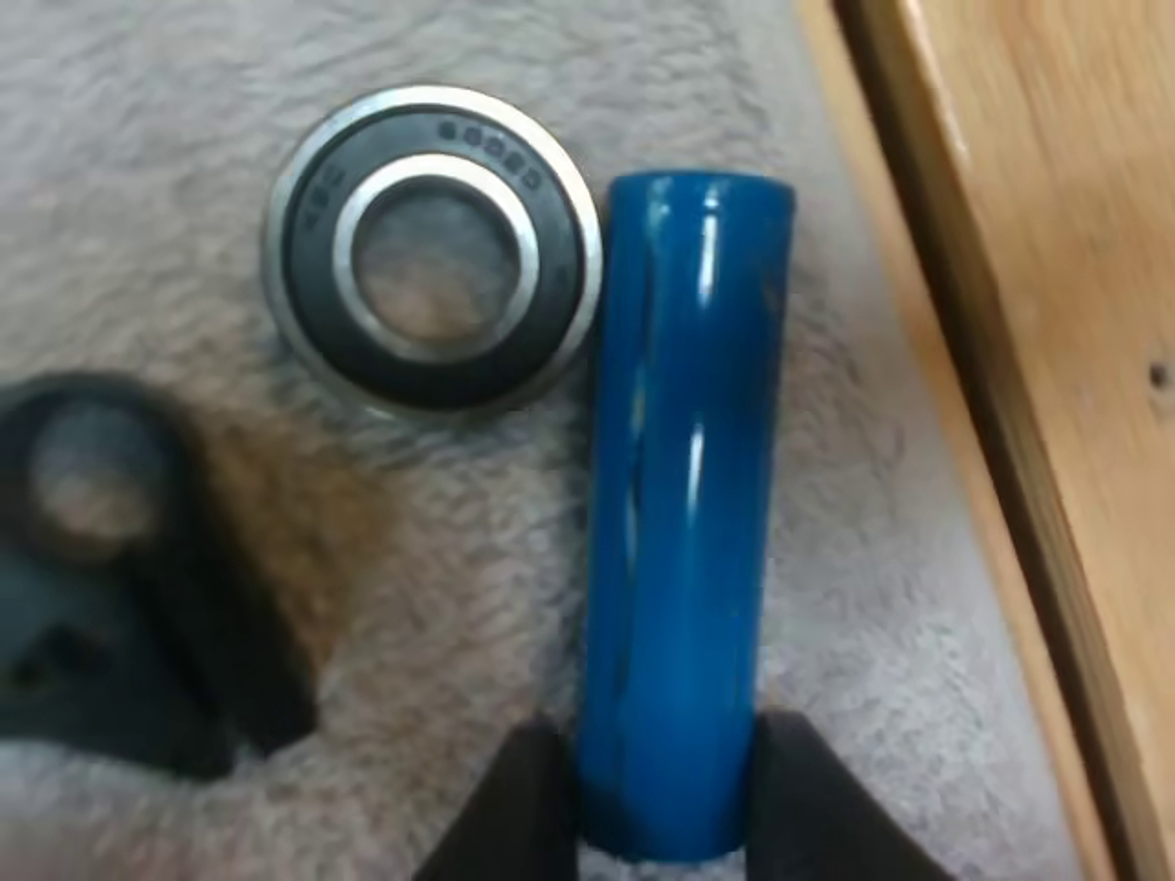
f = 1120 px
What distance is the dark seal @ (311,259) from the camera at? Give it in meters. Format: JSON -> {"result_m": 0.100}
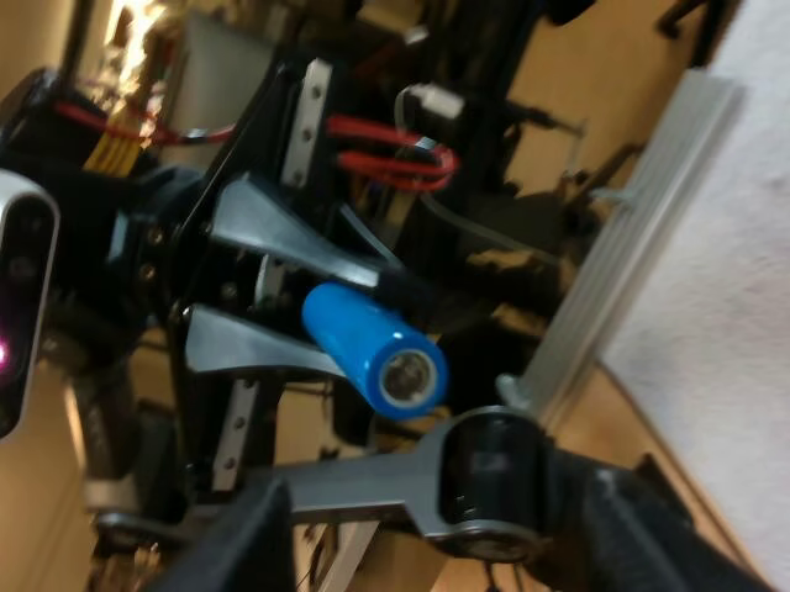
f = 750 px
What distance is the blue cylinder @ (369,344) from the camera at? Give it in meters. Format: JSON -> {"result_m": 0.173}
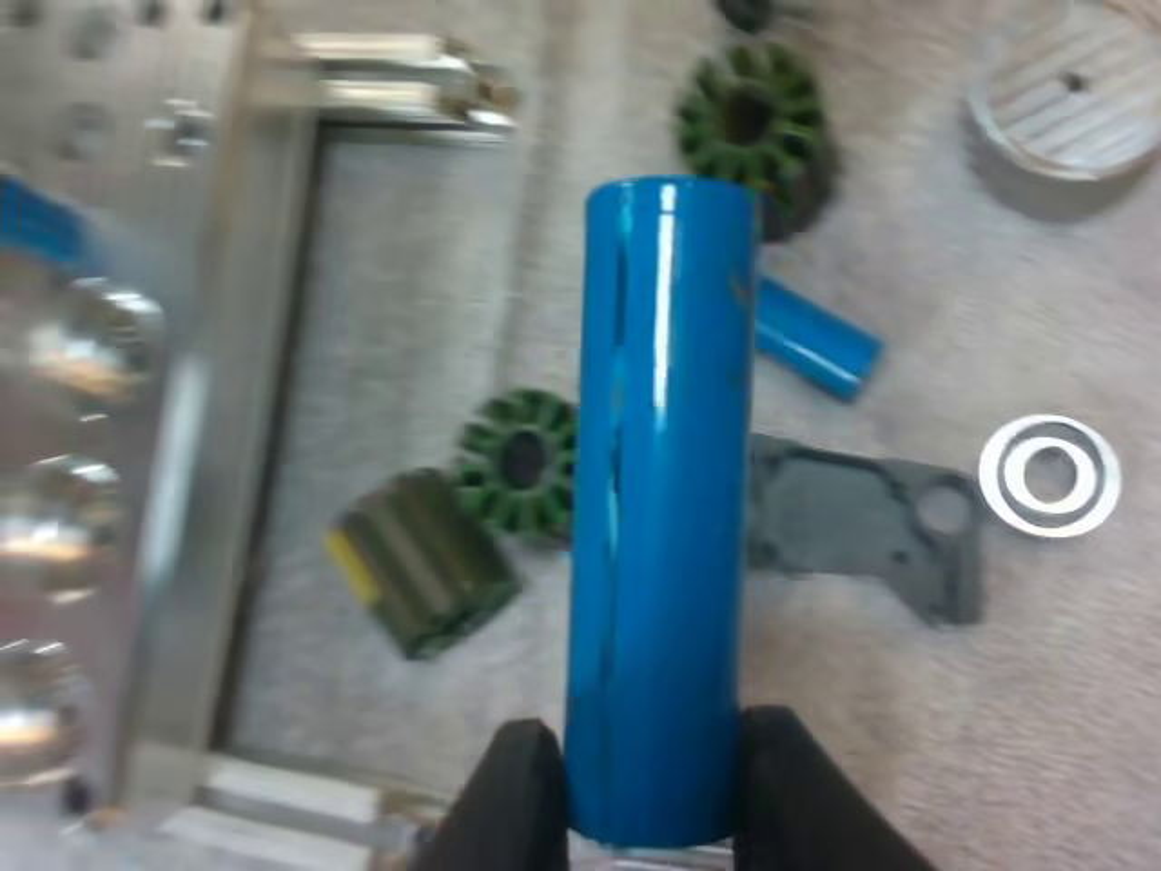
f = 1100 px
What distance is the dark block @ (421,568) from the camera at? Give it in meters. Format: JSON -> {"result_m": 0.288}
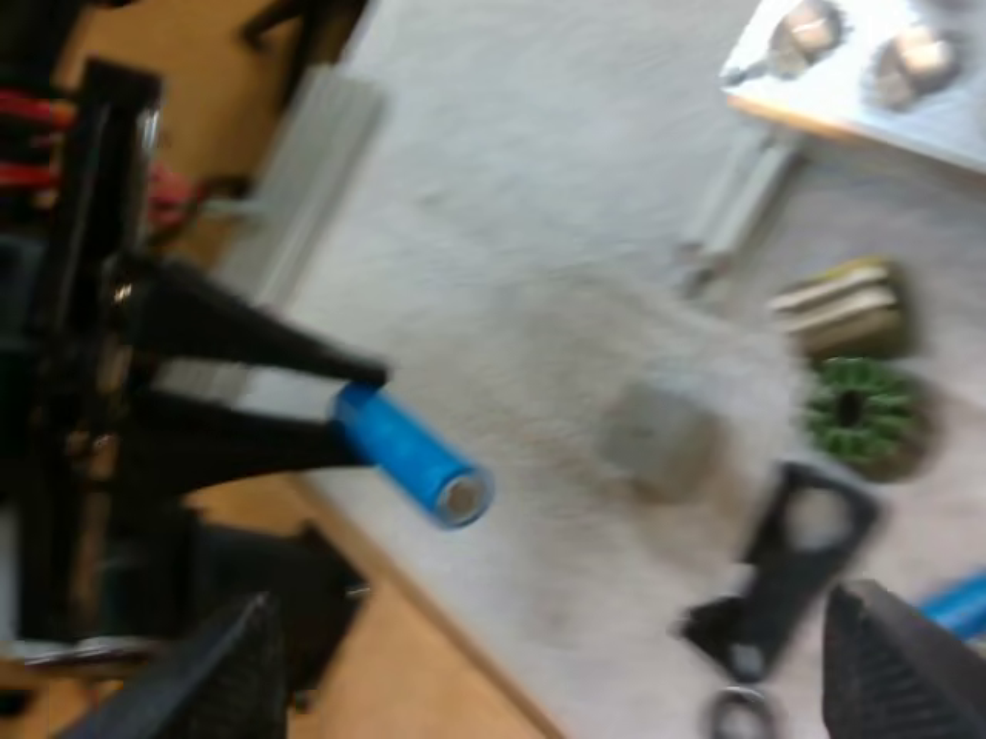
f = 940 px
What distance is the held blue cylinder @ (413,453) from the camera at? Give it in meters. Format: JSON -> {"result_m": 0.239}
